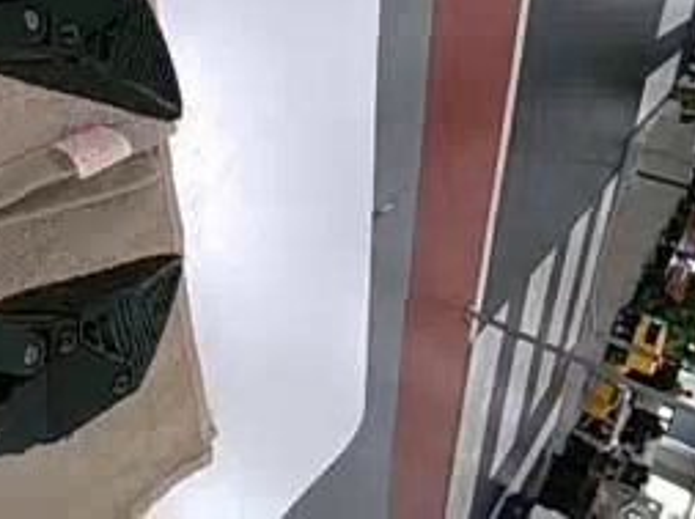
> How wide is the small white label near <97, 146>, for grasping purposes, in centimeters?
Something like 2.7 centimeters.
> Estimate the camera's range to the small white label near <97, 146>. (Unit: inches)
Somewhere near 11.3 inches.
